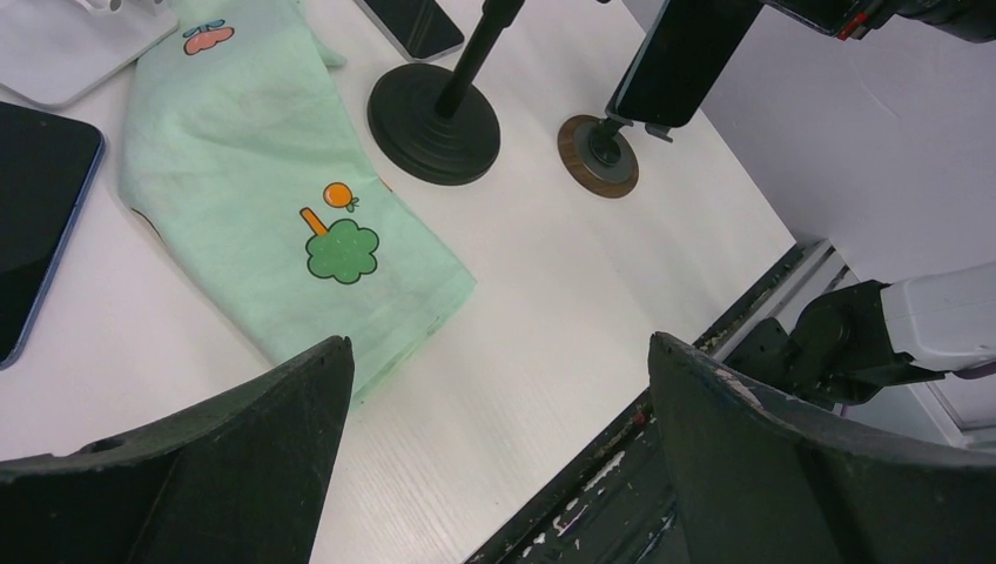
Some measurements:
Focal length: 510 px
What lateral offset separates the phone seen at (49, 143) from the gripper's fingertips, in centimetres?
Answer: 25.3cm to the left.
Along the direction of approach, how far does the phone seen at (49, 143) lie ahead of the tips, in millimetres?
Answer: About 161mm.
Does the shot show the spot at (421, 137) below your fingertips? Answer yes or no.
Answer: No.
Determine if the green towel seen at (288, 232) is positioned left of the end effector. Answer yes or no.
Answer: Yes.
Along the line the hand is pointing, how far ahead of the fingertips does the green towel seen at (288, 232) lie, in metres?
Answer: About 0.152m.
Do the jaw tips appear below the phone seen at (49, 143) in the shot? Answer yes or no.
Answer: Yes.
